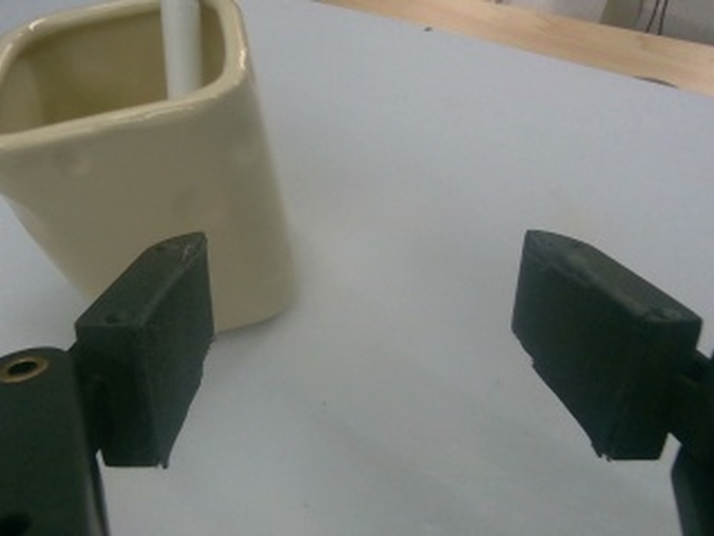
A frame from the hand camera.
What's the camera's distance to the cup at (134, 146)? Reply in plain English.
Approximately 12.4 centimetres.
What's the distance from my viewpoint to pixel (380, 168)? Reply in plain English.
About 26.6 centimetres.
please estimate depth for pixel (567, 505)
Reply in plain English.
The depth is 16.2 centimetres.
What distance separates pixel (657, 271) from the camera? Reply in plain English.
It's 21.7 centimetres away.
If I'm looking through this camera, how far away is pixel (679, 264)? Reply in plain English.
The depth is 21.9 centimetres.
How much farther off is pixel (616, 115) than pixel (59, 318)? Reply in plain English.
Pixel (616, 115) sits 7.2 centimetres further back.
